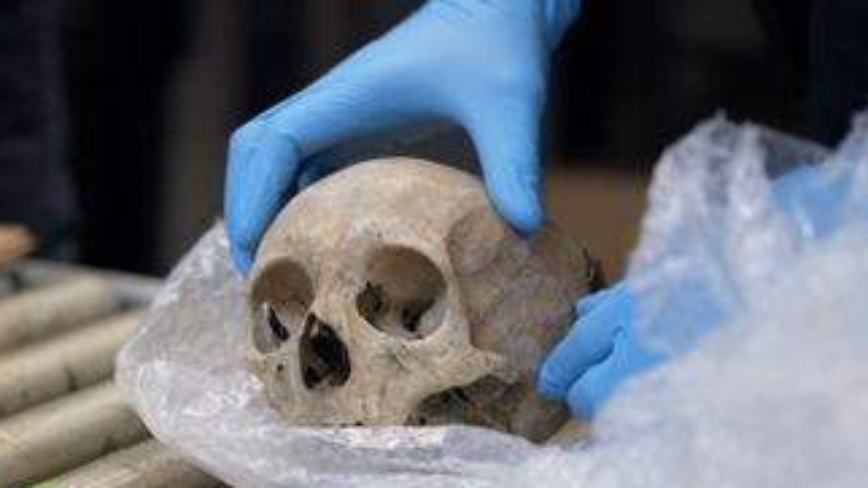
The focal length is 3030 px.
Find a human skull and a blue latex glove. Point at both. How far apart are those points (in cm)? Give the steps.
Human skull: pixel (408, 303), depth ~ 146.3 cm
Blue latex glove: pixel (615, 319), depth ~ 140.4 cm
Offset across the image ~ 9.5 cm
Depth offset = 146.3 - 140.4 = 5.9 cm
Total distance = sqrt(offset across the image**2 + depth offset**2) = sqrt(9.5**2 + 5.9**2) = 11.2 cm
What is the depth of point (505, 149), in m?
1.496
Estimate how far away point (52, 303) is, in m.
1.728
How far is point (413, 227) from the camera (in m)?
1.430
